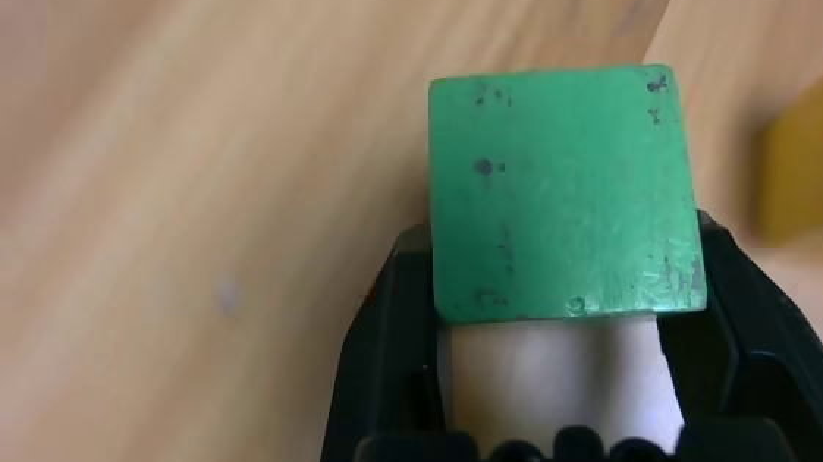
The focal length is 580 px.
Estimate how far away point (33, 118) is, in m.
0.17
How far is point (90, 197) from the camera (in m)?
0.16
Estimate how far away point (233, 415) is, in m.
0.14
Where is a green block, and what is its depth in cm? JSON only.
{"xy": [565, 216], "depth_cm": 8.6}
